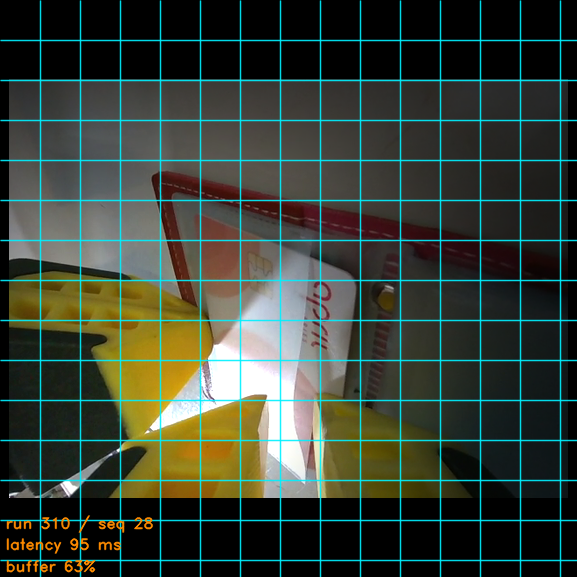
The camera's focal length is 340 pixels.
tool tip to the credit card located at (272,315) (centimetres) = 3
